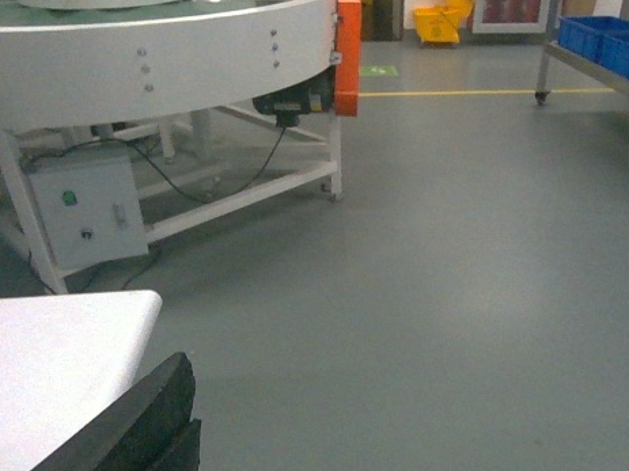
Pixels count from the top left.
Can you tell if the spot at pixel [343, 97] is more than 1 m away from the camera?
yes

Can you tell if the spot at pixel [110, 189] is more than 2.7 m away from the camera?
no

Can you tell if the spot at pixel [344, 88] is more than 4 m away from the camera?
no

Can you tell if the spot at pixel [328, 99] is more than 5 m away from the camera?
no

